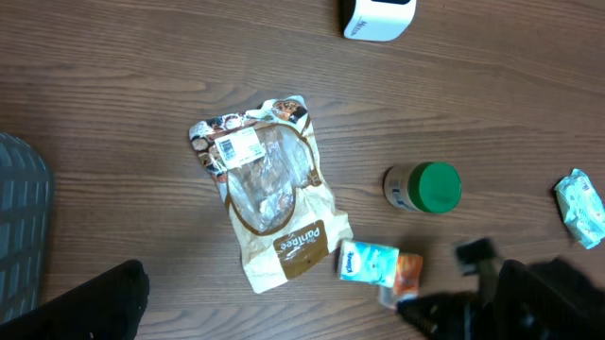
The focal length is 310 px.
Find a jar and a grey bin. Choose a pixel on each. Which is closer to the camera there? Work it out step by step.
Jar: pixel (423, 184), depth ≈ 37.4 cm
Grey bin: pixel (25, 176), depth ≈ 25.3 cm
Compare the depths: 25.3 < 37.4
Closer: grey bin
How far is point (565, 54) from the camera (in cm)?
57.4
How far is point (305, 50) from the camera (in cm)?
42.7
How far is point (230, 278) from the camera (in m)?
0.388
